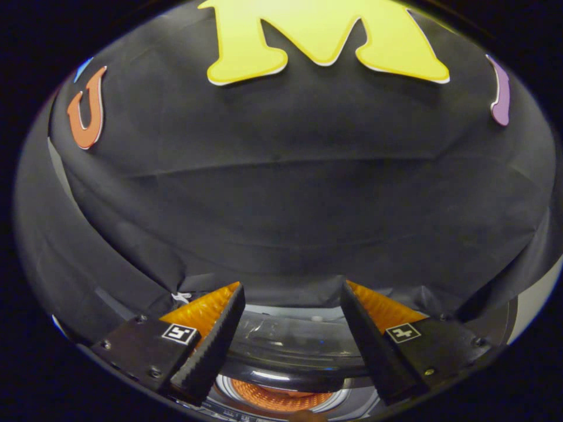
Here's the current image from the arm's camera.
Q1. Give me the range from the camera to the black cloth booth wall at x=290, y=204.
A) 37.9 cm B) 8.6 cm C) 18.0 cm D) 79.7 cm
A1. A) 37.9 cm

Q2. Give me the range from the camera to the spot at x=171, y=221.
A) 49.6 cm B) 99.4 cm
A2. A) 49.6 cm

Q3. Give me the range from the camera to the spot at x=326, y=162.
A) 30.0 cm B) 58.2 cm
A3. A) 30.0 cm

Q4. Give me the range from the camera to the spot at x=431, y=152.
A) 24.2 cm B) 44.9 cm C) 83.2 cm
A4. A) 24.2 cm

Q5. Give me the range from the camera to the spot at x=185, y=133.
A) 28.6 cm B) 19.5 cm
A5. A) 28.6 cm

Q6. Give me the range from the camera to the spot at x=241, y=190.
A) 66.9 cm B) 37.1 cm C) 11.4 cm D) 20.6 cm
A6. B) 37.1 cm

